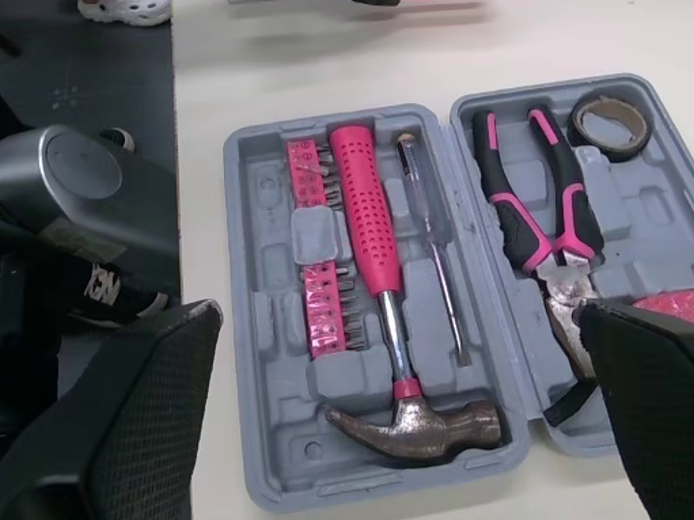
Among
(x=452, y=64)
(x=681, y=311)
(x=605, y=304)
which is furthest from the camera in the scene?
(x=452, y=64)

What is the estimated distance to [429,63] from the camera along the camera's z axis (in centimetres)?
34.1

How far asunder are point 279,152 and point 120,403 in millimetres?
256

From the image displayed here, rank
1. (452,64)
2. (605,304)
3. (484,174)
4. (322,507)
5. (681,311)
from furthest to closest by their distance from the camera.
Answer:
(452,64), (484,174), (681,311), (322,507), (605,304)

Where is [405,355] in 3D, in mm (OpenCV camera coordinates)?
(27, 43, 239)

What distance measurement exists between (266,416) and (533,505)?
0.400ft

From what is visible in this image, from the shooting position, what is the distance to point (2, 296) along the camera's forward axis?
294 millimetres

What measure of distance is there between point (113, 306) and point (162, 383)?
37.31 inches

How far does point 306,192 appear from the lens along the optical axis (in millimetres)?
279

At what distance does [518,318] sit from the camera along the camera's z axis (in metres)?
0.241

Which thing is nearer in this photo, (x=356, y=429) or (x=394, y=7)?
(x=356, y=429)

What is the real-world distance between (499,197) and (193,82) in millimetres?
209

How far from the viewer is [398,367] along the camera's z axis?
0.236 m

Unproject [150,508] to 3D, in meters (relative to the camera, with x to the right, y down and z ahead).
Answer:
(-0.025, 0.032, 0.068)

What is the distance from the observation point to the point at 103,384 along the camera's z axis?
6.6 centimetres

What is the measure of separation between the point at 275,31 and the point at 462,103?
147 mm

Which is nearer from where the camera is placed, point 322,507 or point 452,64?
point 322,507

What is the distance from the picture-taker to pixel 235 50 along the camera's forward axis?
35.6cm

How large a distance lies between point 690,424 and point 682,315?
0.651ft

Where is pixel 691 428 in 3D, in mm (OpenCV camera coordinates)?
(45, 22, 67)

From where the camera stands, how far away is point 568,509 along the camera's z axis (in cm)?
22.3

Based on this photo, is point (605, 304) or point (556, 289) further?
point (556, 289)

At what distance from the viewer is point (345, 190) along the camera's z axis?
0.281 metres
